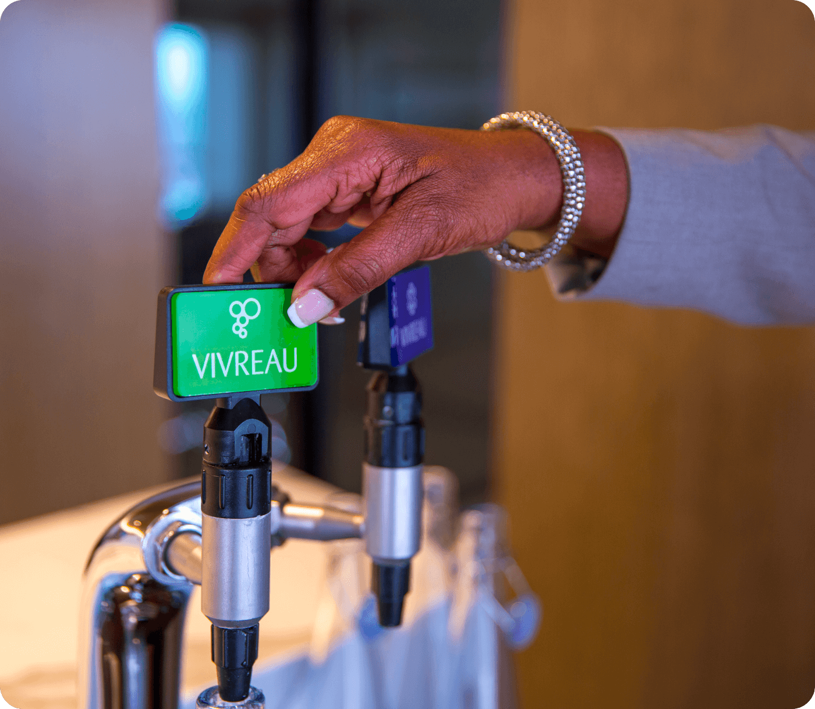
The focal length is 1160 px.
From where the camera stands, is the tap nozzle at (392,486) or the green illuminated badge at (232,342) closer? green illuminated badge
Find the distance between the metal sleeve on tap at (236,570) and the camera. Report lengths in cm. 45.1
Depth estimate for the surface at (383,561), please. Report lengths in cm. 55.0
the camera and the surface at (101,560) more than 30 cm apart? Yes
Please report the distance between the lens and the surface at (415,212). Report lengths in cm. 52.5
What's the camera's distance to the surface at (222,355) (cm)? 44.9
